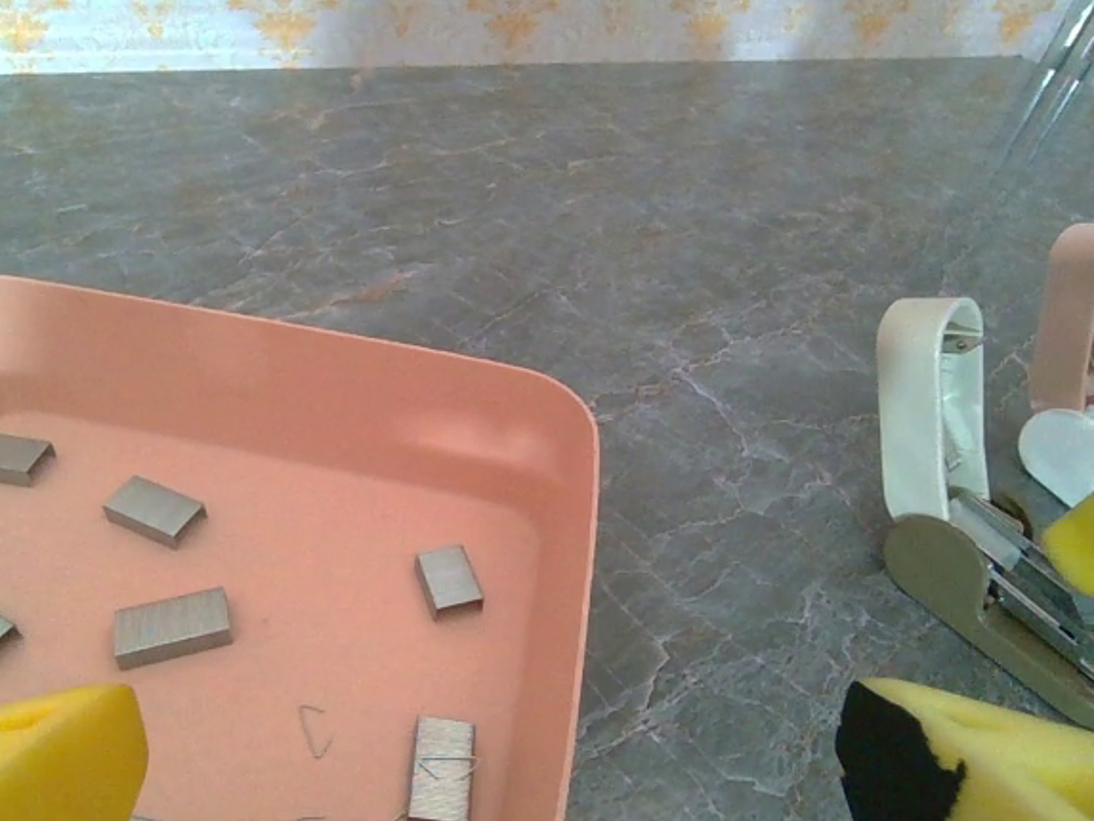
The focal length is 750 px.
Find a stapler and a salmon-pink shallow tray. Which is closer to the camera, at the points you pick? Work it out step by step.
Stapler: pixel (961, 556), depth ~ 18.7 cm
Salmon-pink shallow tray: pixel (340, 457), depth ~ 21.1 cm
Compare the depths: 18.7 < 21.1
Answer: stapler
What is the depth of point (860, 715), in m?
0.087
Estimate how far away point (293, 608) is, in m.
0.181
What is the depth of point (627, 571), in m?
0.200
